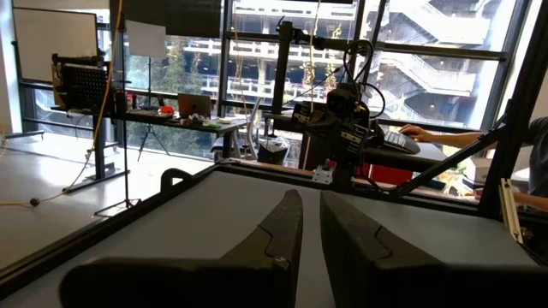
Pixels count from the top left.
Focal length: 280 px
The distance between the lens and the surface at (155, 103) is 278.4 cm.
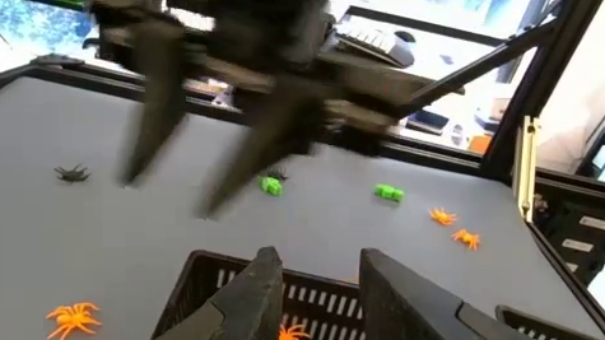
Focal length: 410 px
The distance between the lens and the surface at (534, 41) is 57.2 cm.
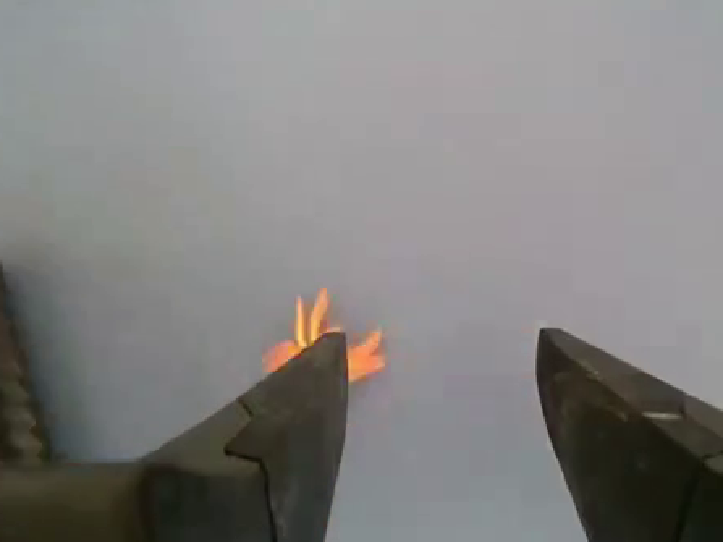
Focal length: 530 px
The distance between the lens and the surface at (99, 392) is 15.9 cm.
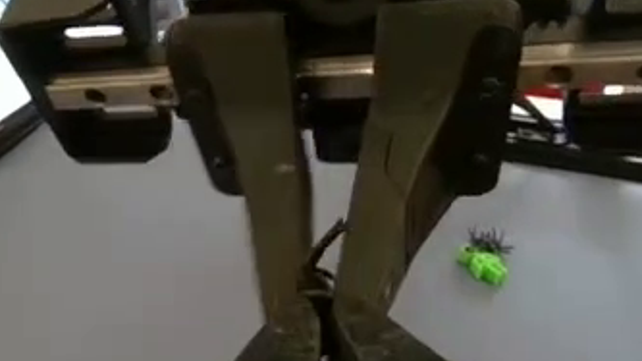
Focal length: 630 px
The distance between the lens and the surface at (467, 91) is 14.3 cm.
